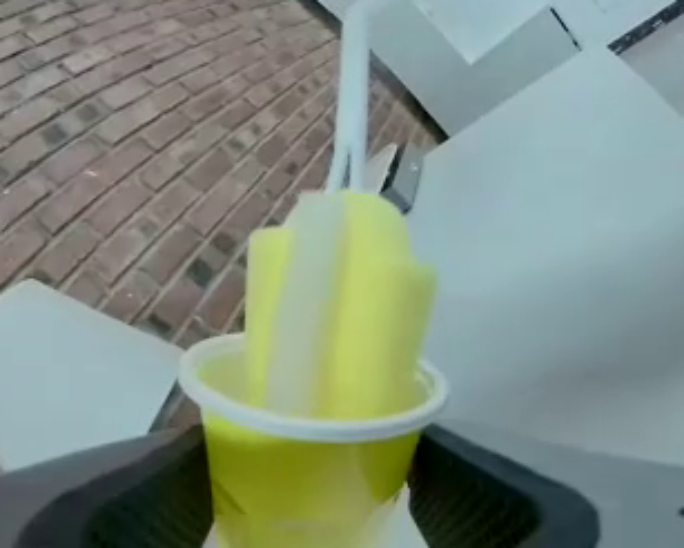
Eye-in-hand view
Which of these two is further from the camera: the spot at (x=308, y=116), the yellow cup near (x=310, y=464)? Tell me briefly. The farther one is the spot at (x=308, y=116).
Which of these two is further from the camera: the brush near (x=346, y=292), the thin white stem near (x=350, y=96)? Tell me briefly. The farther one is the thin white stem.
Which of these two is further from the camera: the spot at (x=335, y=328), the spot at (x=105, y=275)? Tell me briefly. The farther one is the spot at (x=105, y=275).
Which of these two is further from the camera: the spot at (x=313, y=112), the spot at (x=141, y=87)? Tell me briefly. The farther one is the spot at (x=313, y=112).
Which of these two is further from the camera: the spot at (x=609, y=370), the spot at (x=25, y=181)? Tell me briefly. The farther one is the spot at (x=25, y=181).
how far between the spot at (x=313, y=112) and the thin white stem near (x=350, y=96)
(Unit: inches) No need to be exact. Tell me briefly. Best guess: 35 inches.
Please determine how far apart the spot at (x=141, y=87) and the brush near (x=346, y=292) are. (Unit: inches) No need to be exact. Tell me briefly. 29 inches or so.
